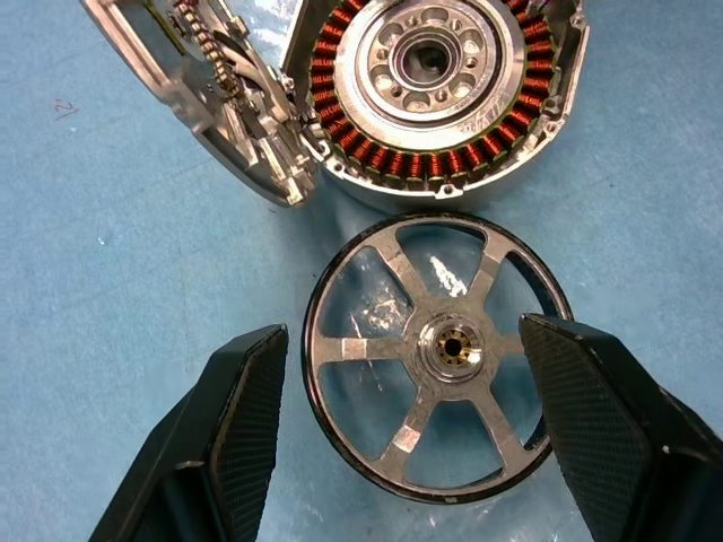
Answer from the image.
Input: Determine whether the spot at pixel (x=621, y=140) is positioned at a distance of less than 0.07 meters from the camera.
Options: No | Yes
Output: No
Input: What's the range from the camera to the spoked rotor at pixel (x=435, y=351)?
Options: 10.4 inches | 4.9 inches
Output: 4.9 inches
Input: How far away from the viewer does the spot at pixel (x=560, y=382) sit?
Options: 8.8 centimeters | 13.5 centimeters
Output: 8.8 centimeters
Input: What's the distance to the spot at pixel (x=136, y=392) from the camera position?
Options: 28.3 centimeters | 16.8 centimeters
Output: 16.8 centimeters
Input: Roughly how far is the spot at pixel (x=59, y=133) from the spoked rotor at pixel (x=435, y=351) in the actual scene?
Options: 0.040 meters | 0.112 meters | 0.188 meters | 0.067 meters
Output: 0.188 meters
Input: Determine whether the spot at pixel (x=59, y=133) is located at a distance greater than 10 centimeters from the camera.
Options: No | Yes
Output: Yes
